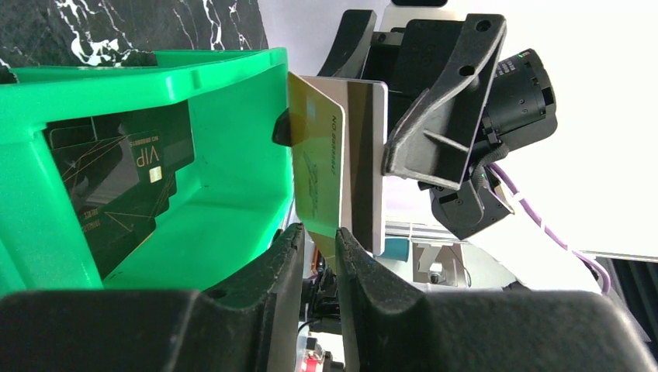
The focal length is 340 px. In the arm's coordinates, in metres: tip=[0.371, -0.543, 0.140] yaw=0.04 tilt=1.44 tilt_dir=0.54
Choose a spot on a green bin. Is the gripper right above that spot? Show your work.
Green bin: pixel (229, 201)
Going straight down, the gripper lands at: (94, 211)
Offset right in the picture ≈ 0.091 m
Offset up in the picture ≈ -0.033 m (measured parallel to the ground, though from here the point appears above the landing spot)
Picture right, in the arm's axes = (cos(yaw), sin(yaw)) = (cos(0.04), sin(0.04)) = (0.999, 0.040)
Picture up, in the arm's axes = (-sin(yaw), cos(yaw)) = (-0.040, 0.999)
Move = offset right × picture right + offset up × picture up = 0.091 × (0.999, 0.040) + (-0.033) × (-0.040, 0.999) = (0.092, -0.029) m
Goal = tip + move = (0.371, -0.543) + (0.092, -0.029) = (0.463, -0.572) m
Distance to move = √(0.092² + (-0.029)²) = 0.096 m
Lined up (within 0.02 m)? 0.096 ≥ 0.02, so no
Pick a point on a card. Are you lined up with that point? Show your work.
Card: pixel (318, 133)
Going straight down, the gripper lands at: (94, 211)
Offset right in the picture ≈ 0.010 m
Offset up in the picture ≈ 0.041 m
Picture right, in the arm's axes = (cos(yaw), sin(yaw)) = (cos(0.04), sin(0.04)) = (0.999, 0.040)
Picture up, in the arm's axes = (-sin(yaw), cos(yaw)) = (-0.040, 0.999)
Move = offset right × picture right + offset up × picture up = 0.010 × (0.999, 0.040) + 0.041 × (-0.040, 0.999) = (0.008, 0.041) m
Goal = tip + move = (0.371, -0.543) + (0.008, 0.041) = (0.379, -0.502) m
Distance to move = √(0.008² + 0.041²) = 0.042 m
Lined up (within 0.02 m)? 0.042 ≥ 0.02, so no
